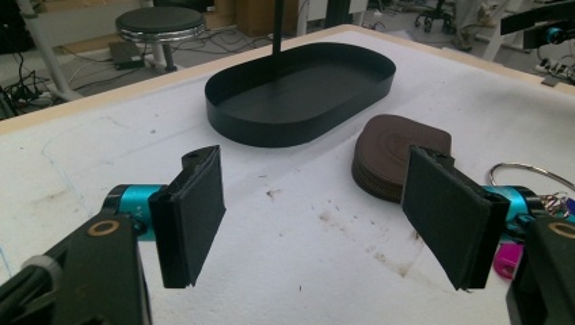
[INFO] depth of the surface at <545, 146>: 34.0 centimeters
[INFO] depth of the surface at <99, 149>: 28.9 centimeters
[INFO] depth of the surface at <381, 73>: 45.1 centimeters
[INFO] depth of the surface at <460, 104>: 40.9 centimeters
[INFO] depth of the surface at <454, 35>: 271.8 centimeters
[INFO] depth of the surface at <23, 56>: 188.0 centimeters
